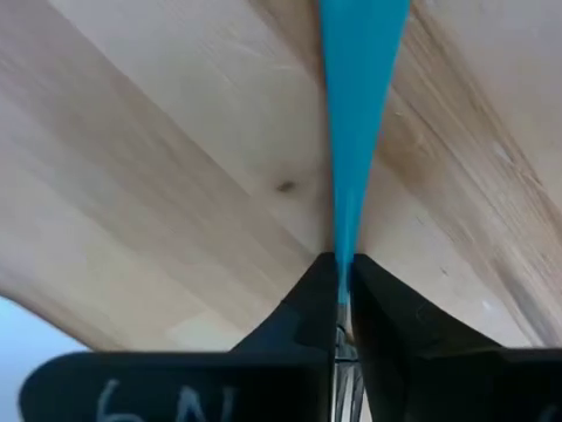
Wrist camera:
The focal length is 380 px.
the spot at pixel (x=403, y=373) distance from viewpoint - 6 centimeters
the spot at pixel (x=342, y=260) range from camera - 9 centimeters
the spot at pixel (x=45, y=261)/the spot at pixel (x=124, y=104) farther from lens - the spot at pixel (x=45, y=261)
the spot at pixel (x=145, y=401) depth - 4 centimeters
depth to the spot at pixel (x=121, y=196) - 8 centimeters
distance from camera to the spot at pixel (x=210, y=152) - 7 centimeters
